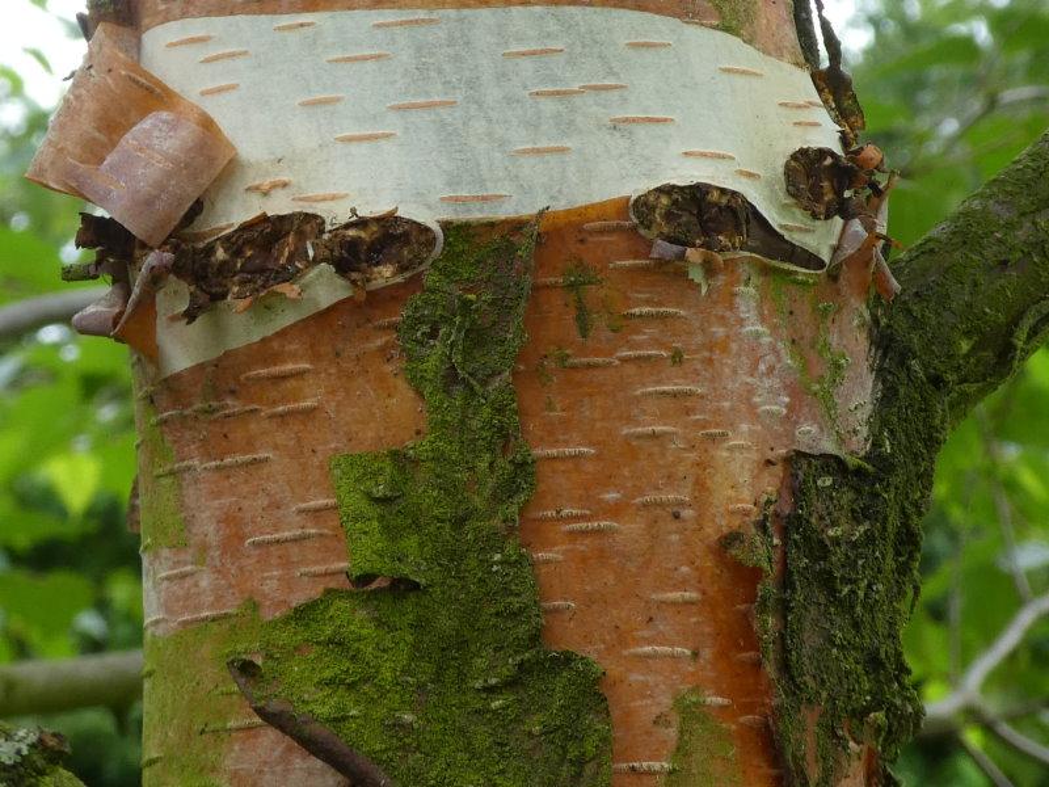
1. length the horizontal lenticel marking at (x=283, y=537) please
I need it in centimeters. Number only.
2.4
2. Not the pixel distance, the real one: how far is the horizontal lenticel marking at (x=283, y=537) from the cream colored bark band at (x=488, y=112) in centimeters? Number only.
14.1
